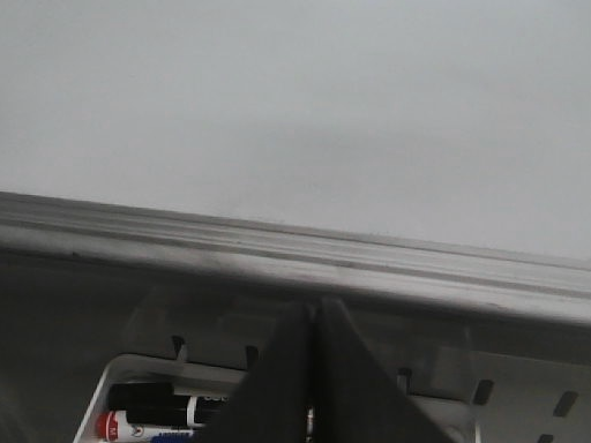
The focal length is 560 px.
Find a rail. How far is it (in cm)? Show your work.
Pixel: (405, 255)
Opposite edges: (309, 284), (316, 230)
Size in pixels = √((316 - 309)² + (284 - 230)²) = 54 px
Physical size ≈ 1.9 cm
Distance = focal length × physical size / size in pixels = 560 × 1.9 / 54 = 19.7 cm
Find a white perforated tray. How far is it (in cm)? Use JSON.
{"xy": [104, 388], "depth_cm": 31.5}
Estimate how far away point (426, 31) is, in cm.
20.2
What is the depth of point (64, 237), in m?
0.201
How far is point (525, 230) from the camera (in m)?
0.198
